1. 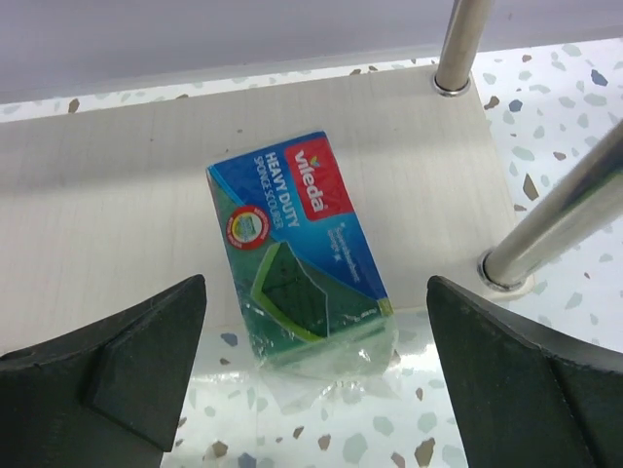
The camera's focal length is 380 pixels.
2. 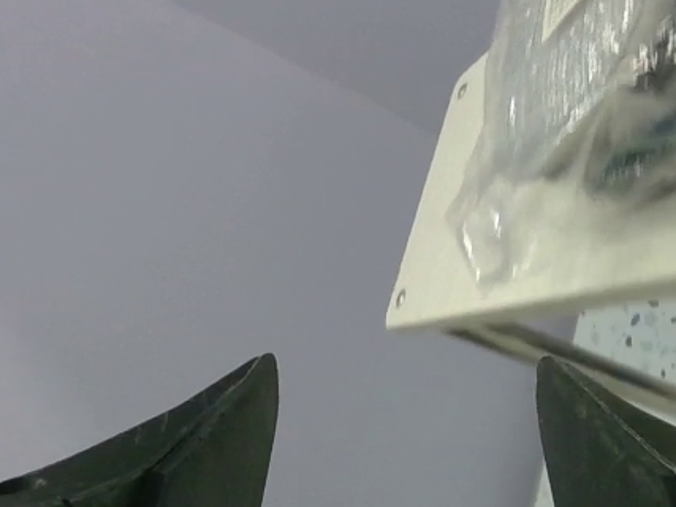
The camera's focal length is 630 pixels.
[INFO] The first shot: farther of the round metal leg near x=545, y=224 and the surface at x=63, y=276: The surface at x=63, y=276.
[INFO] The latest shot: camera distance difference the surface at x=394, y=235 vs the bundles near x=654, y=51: 62.5 cm.
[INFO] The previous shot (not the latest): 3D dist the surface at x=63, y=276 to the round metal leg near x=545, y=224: 30.6 cm.
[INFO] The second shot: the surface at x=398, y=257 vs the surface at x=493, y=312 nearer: The surface at x=493, y=312.
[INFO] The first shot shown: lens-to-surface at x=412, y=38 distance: 39.9 cm.
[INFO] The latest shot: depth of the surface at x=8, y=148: 68.3 cm.
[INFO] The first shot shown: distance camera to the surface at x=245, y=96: 32.2 cm.
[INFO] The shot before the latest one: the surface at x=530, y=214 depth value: 18.1 cm.
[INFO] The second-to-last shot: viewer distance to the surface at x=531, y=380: 7.6 cm.
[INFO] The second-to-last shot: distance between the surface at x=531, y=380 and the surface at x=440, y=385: 23.0 cm.
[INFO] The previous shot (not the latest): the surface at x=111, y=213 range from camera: 29.0 cm.
